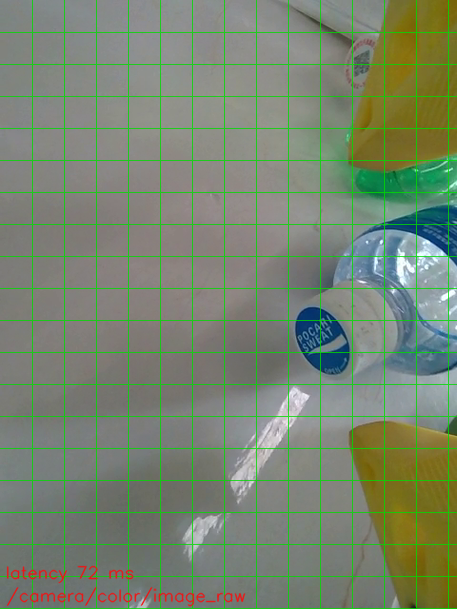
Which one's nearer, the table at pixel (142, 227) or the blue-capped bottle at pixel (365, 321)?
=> the blue-capped bottle
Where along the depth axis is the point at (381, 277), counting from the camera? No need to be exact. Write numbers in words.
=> thirteen centimetres
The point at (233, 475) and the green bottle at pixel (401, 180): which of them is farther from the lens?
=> the green bottle at pixel (401, 180)
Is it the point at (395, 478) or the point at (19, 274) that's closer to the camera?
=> the point at (395, 478)
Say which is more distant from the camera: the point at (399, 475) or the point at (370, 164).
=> the point at (370, 164)
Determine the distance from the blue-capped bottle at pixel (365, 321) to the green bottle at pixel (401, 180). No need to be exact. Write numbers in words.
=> eleven centimetres
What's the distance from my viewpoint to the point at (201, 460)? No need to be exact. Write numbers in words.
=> thirteen centimetres
